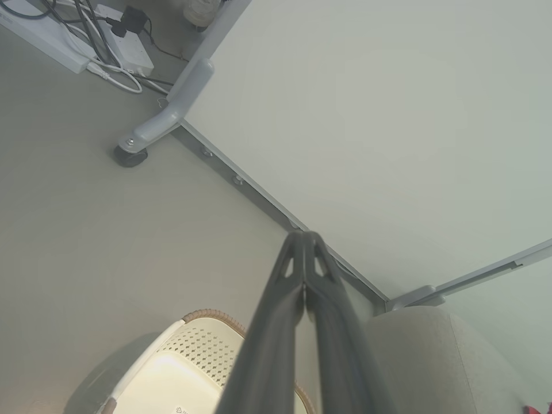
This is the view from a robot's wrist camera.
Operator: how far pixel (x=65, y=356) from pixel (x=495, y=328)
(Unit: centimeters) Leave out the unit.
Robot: 134
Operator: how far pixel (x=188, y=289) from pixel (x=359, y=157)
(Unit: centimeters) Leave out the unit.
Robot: 52
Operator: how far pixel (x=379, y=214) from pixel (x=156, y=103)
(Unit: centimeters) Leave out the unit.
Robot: 73
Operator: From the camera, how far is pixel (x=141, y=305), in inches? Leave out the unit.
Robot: 21
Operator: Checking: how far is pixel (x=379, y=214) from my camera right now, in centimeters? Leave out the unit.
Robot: 81
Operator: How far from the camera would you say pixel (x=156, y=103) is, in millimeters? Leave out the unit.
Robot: 871
